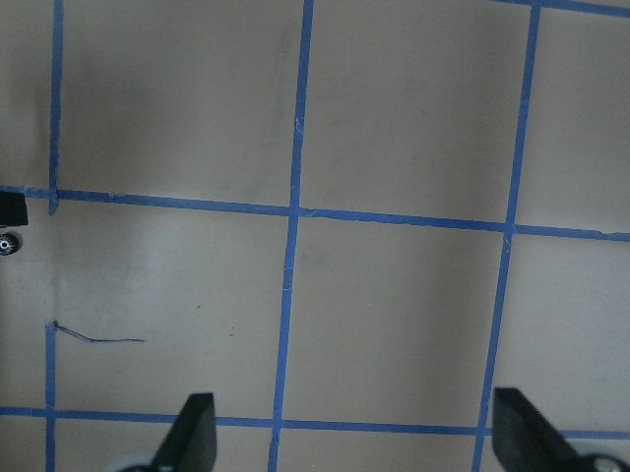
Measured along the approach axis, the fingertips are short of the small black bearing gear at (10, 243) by 305 mm.
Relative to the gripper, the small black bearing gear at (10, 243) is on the left.
